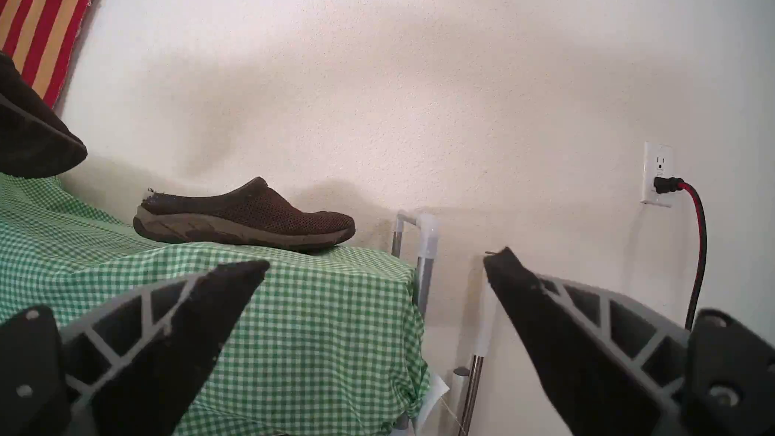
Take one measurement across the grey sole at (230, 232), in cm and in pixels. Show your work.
Real size ≈ 22.9 cm
Edges: (133, 222), (338, 243)
Apparent size = √((338 - 133)² + (243 - 222)²) = 206 px
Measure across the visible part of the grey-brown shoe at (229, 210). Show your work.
Real size ≈ 24.9 cm
Edges: (140, 205), (352, 218)
Apparent size = √((352 - 140)² + (218 - 205)²) = 212 px
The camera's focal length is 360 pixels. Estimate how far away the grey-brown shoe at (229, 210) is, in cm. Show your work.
Depth = focal length · real size / apparent size = 360 · 24.9 / 212 = 42.3 cm
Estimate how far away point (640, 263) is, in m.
0.58
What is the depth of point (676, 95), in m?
0.62
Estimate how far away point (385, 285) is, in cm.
26.6
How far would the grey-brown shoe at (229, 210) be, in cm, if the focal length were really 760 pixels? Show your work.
Depth = focal length · real size / apparent size = 760 · 24.9 / 212 = 89.3 cm
